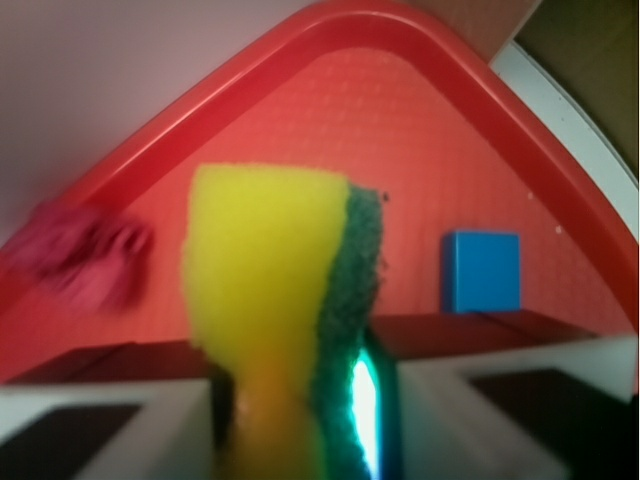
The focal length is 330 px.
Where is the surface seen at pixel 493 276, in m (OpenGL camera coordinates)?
(0.080, -0.013, -0.137)

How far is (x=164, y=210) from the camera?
0.161 meters

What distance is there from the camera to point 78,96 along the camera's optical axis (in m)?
0.121

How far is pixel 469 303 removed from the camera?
13.7 cm

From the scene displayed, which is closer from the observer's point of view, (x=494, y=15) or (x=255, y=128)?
(x=494, y=15)

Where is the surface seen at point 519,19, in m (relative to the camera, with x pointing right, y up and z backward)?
(0.083, 0.087, -0.116)

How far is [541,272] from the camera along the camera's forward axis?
148mm

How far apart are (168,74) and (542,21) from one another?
176mm

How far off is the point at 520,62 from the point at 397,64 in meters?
0.068

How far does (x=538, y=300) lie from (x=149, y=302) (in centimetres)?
18.4

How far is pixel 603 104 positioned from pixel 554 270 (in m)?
0.088

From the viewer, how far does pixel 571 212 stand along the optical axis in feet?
0.466

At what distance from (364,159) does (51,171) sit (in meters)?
0.142

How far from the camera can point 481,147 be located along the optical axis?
0.154 m

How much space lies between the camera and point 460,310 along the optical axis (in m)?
0.137

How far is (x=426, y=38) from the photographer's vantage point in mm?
143

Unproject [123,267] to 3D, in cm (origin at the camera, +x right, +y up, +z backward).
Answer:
(-7.8, -1.0, -14.0)

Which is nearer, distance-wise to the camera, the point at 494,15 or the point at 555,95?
the point at 494,15

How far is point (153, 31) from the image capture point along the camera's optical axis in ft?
0.389

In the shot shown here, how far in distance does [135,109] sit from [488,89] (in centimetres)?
15.5
